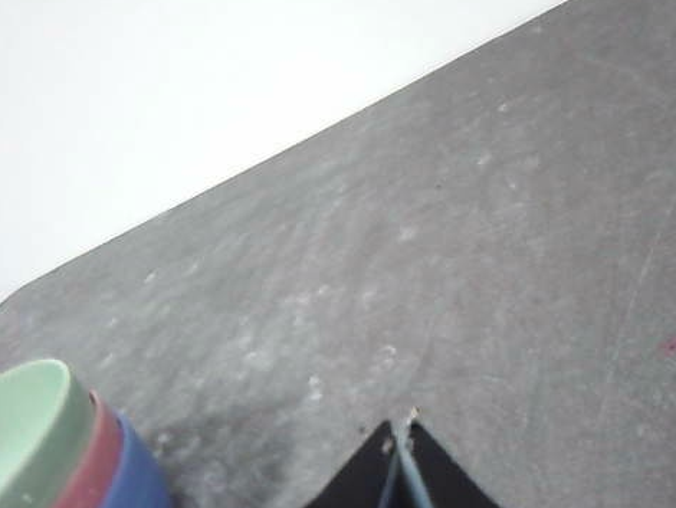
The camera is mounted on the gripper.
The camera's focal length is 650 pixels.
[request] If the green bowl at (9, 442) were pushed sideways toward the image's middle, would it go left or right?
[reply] right
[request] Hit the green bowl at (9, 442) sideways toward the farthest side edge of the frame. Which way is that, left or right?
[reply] right
